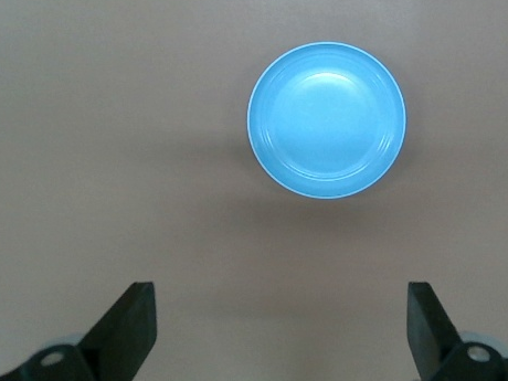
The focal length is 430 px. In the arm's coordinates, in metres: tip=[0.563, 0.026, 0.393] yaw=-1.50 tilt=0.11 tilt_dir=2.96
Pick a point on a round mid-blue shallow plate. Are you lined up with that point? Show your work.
Round mid-blue shallow plate: at (326, 113)
Going straight down, the gripper lands at: (309, 120)
Offset right in the picture ≈ 0.022 m
Offset up in the picture ≈ 0.007 m
Picture right, in the arm's axes = (cos(yaw), sin(yaw)) = (cos(-1.50), sin(-1.50)) = (0.071, -0.997)
Picture up, in the arm's axes = (-sin(yaw), cos(yaw)) = (0.997, 0.071)
Move = offset right × picture right + offset up × picture up = 0.022 × (0.071, -0.997) + 0.007 × (0.997, 0.071) = (0.009, -0.021) m
New position = tip + move = (0.563, 0.026) + (0.009, -0.021) = (0.572, 0.005) m
Length of the move = √(0.009² + (-0.021)²) = 0.023 m
Lined up (within 0.02 m)? 0.023 ≥ 0.02, so no
